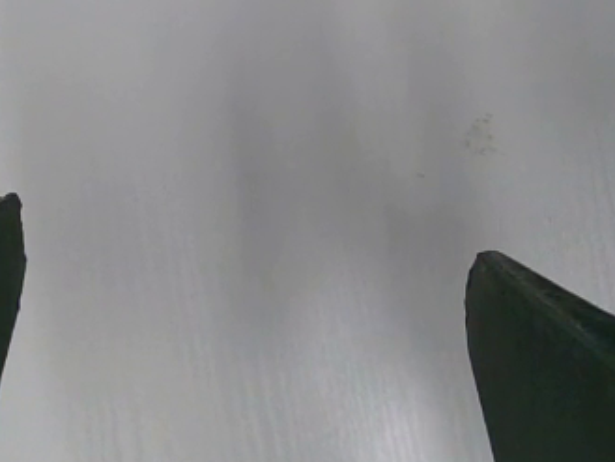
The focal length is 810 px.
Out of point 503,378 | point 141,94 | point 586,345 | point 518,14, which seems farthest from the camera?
point 141,94

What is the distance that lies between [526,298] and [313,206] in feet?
0.472

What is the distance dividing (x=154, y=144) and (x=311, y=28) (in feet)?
0.215

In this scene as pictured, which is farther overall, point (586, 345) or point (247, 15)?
point (247, 15)

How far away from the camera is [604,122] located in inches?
9.47

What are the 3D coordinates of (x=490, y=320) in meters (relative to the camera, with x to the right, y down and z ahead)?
(0.030, 0.014, 0.136)

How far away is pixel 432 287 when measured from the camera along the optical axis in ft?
0.828

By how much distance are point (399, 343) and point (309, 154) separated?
0.065 meters

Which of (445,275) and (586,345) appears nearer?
(586,345)

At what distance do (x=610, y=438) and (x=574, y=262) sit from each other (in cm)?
15.7

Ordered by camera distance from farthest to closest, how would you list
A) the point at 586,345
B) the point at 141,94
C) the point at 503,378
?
the point at 141,94 → the point at 503,378 → the point at 586,345

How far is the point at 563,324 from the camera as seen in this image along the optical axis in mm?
108

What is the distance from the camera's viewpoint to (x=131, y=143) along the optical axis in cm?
27.2

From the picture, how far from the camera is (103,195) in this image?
274 mm

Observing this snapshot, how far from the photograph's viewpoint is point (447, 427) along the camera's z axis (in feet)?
0.827

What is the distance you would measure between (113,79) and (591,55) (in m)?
0.154

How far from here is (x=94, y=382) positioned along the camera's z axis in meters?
0.277

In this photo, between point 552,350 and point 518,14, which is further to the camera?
point 518,14

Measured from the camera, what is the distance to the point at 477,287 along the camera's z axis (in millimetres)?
144

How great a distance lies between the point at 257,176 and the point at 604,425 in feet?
0.589

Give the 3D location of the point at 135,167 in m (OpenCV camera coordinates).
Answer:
(-0.059, -0.022, 0.272)

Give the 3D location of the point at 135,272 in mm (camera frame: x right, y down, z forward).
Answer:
(-59, 14, 272)

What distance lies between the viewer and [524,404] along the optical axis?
0.122m
